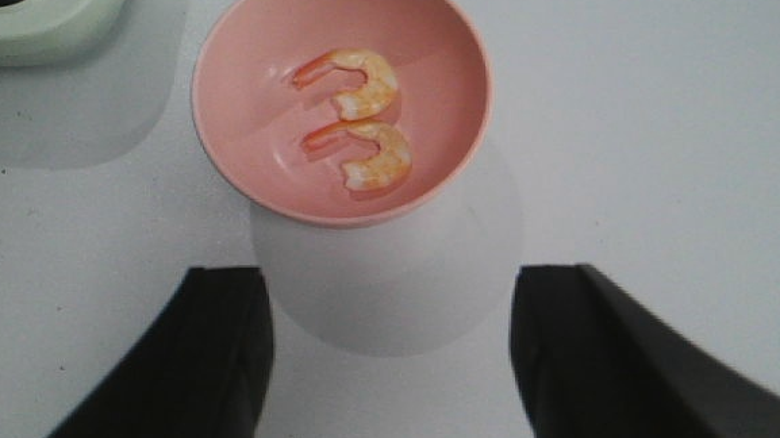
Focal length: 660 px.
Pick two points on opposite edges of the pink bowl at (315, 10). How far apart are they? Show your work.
True size ≈ 13.3 cm
Edges: (192, 94), (490, 94)
Size in pixels = 490 − 192 = 298 px
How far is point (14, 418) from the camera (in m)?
0.30
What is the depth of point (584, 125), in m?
0.36
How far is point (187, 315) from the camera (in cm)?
9.9
